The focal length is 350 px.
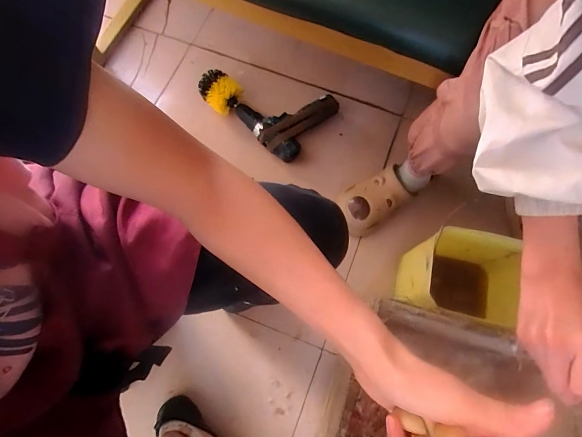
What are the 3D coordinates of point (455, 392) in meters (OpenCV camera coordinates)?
(0.106, 0.112, 0.225)

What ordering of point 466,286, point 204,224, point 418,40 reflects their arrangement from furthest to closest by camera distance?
1. point 466,286
2. point 418,40
3. point 204,224

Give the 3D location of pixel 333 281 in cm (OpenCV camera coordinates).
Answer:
(3.3, 4.9, 27.3)

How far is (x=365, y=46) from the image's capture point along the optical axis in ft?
1.589

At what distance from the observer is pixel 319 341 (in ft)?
2.389

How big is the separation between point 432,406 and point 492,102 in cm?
27.5

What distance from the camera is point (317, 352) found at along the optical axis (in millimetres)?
722

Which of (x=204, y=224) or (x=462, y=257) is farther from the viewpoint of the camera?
(x=462, y=257)

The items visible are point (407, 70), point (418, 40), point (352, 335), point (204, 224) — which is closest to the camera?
point (352, 335)

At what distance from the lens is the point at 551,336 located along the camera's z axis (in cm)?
31.1

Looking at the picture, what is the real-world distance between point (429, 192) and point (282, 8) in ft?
1.942

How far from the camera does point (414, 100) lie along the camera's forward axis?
859 mm

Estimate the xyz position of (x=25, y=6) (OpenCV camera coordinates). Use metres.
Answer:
(-0.132, -0.105, 0.174)

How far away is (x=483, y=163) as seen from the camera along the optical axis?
33.2 centimetres

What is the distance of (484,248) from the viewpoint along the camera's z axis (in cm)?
65.9

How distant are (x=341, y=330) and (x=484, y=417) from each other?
0.102 m

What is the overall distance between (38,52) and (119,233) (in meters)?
0.218

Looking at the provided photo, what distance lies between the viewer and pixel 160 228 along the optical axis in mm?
367

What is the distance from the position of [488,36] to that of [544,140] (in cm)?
16.3

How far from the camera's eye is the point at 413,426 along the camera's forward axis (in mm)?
260

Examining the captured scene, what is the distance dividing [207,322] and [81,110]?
60.0cm
